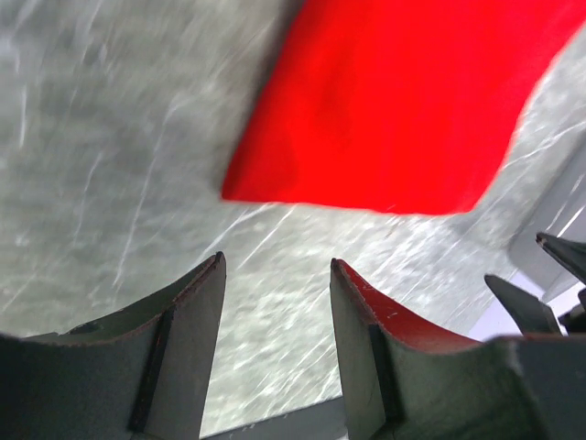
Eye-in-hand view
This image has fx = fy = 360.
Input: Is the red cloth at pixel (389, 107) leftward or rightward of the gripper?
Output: right
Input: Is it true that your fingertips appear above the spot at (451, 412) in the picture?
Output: yes
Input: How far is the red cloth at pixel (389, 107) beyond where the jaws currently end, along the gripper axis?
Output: approx. 8.6 centimetres
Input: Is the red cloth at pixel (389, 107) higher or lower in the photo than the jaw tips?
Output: higher
